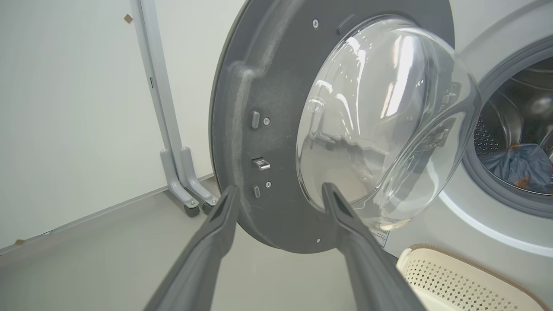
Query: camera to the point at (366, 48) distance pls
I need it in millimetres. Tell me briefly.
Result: The point at (366, 48) has a depth from the camera of 149 mm.
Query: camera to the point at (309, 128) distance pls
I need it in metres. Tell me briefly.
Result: Looking through the camera, the point at (309, 128) is about 0.15 m away.
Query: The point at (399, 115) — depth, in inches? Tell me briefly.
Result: The point at (399, 115) is at a depth of 7 in.
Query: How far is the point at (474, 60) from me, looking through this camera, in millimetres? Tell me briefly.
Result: The z-distance from the camera to the point at (474, 60) is 406 mm.
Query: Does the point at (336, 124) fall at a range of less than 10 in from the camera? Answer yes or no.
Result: yes
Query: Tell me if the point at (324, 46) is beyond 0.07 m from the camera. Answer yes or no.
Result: yes
